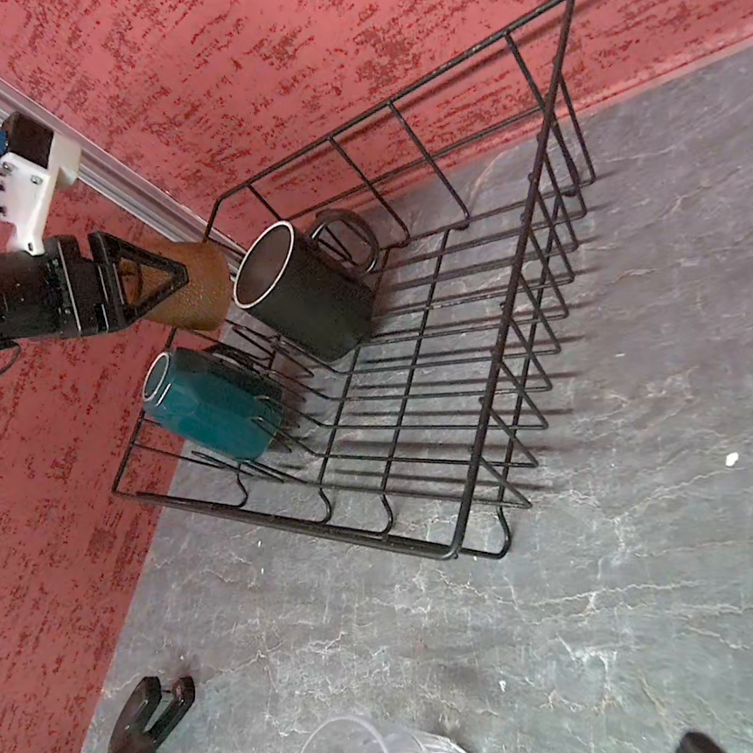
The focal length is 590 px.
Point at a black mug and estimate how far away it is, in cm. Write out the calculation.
Pixel: (302, 291)
Edges: (259, 237), (372, 308)
Span in the image = √((372 - 259)² + (308 - 237)²) = 133 px
Actual span ≈ 11.4 cm
Depth = focal length × actual span / span in the image = 590 × 11.4 / 133 = 50.6 cm
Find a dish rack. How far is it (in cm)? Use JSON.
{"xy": [400, 448], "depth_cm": 49.9}
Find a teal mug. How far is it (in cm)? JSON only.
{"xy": [208, 397], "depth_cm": 54.1}
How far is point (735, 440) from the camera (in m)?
0.33
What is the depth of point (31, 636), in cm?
70.8
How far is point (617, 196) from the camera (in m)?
0.44
